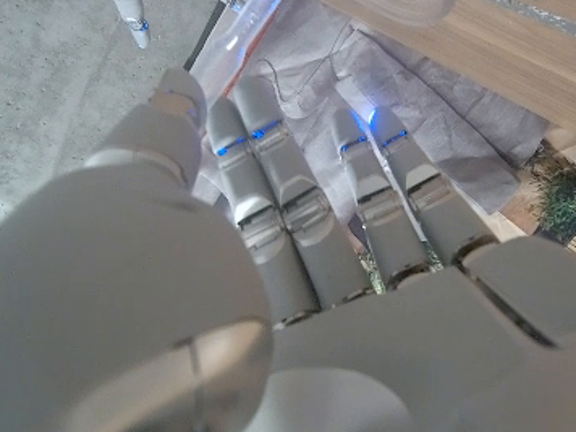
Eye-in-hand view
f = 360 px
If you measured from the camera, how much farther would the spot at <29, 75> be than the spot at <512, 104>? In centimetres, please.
approx. 24.9 cm
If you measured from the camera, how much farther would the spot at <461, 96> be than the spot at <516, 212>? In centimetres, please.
approx. 8.0 cm
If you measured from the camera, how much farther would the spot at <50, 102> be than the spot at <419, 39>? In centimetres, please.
approx. 27.8 cm
